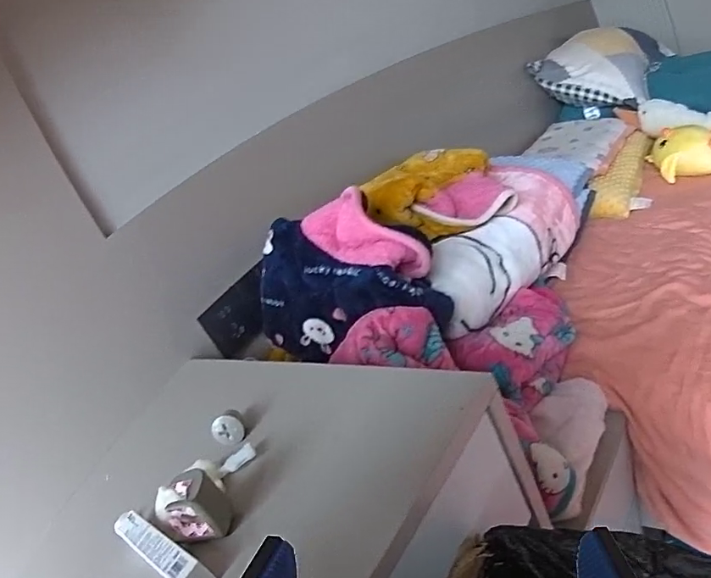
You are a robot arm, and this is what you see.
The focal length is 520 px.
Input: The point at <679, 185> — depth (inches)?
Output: about 43.2 in
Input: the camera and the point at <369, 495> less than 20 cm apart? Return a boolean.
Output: false
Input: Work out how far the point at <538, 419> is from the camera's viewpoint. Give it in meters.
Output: about 0.648 m
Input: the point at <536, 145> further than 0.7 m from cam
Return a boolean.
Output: true
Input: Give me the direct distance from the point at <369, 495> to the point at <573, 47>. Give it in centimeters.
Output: about 177.9 cm
